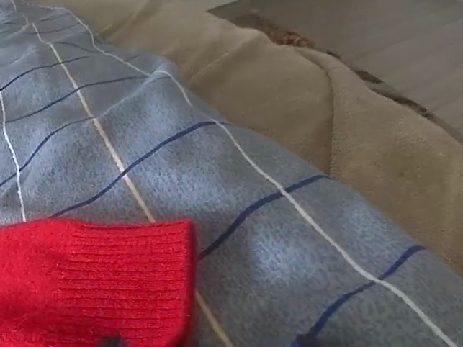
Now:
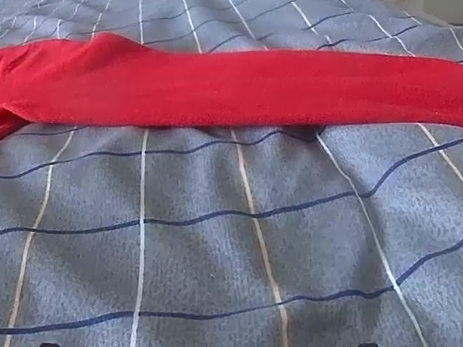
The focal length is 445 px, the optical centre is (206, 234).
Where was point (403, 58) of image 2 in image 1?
[8, 230]
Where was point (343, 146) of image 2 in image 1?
out of view
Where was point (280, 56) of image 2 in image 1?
out of view
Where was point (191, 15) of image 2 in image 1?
out of view
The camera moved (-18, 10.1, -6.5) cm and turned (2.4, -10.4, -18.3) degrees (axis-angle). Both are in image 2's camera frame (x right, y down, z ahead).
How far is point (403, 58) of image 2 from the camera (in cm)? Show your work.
Same point in image 1: (8, 230)
Lens distortion: too large to triangulate
Depth ≈ 25.8 cm
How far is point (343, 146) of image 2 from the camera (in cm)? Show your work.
Same point in image 1: out of view, so can't triangulate
Depth ≈ 21.2 cm
